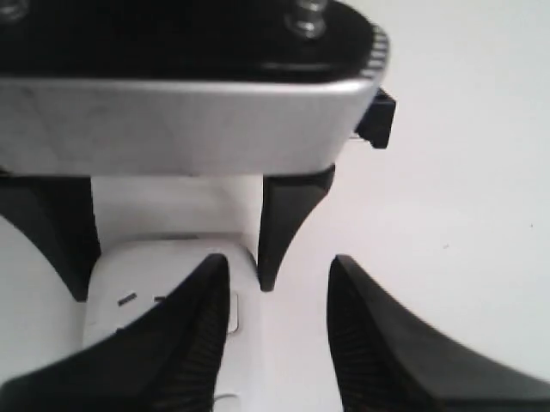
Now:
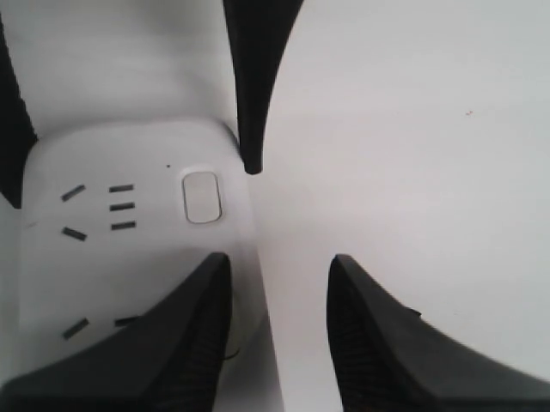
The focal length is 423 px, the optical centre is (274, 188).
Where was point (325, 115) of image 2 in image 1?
[326, 235]
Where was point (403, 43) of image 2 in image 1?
[396, 179]
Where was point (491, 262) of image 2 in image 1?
hidden
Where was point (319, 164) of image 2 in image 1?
[317, 278]
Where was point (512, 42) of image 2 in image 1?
[485, 186]
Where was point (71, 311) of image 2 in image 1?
hidden
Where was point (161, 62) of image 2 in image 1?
[200, 177]
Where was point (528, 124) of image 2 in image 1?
[491, 260]
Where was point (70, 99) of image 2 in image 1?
[124, 203]
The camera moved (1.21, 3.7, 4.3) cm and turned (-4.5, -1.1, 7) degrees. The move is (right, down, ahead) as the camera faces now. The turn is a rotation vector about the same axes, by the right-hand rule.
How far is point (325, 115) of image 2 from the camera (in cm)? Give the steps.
Match in image 1: (326, 235)
Lens distortion: small
Without the rotation = (326, 235) rotated by (4.5, 1.1, -7) degrees = (337, 195)
Shift in y = 195 - 115 = 80 px
Pixels from centre = 195 - 188 = 7 px
Depth = (focal length · move down - pixels from centre · move ahead) / shift = (423 · 3.7 - 7 · 4.3) / 80 = (1565.1 - 30.1) / 80 = 1535 / 80 = 19.2 cm
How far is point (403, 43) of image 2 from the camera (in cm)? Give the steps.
Match in image 1: (396, 179)
Lens distortion: small
Without the rotation = (396, 179) rotated by (4.5, 1.1, -7) degrees = (402, 130)
Shift in y = 130 - 43 = 87 px
Pixels from centre = 130 - 188 = -58 px
Depth = (focal length · move down - pixels from centre · move ahead) / shift = (423 · 3.7 - (-58) · 4.3) / 87 = (1565.1 - (-249.4)) / 87 = 1814.5 / 87 = 20.9 cm
